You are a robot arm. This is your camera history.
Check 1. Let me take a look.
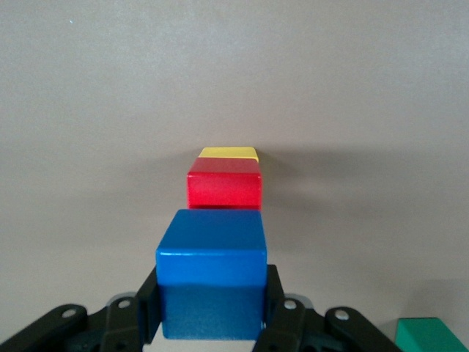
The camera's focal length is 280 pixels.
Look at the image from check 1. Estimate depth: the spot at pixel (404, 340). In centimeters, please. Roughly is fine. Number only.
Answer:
32
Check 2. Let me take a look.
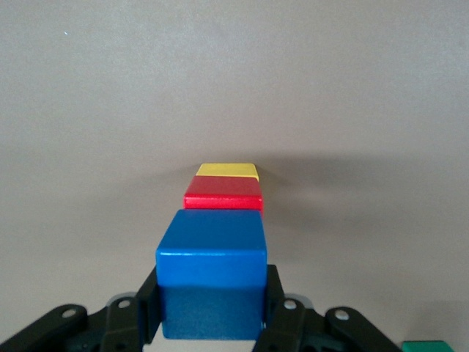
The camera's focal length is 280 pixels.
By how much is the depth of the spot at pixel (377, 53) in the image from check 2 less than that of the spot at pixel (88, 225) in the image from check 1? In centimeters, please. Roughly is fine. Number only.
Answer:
6
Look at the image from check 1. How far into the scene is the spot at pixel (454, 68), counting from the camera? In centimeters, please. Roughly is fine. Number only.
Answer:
26
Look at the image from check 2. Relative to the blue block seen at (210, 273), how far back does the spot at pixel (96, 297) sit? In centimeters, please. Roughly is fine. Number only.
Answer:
18
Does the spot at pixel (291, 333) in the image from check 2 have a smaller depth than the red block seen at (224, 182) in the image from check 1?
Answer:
yes
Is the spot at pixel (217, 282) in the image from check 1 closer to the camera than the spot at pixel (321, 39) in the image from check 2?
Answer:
yes
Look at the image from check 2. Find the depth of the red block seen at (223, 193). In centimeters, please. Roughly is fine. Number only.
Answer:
17
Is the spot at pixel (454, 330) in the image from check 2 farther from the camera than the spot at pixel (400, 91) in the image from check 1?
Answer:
yes
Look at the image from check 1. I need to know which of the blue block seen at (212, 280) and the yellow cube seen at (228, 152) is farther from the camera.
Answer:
yellow cube
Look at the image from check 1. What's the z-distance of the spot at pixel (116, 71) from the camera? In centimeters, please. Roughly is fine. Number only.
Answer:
26
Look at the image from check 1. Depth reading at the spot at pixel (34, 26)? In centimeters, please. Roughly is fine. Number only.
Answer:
25
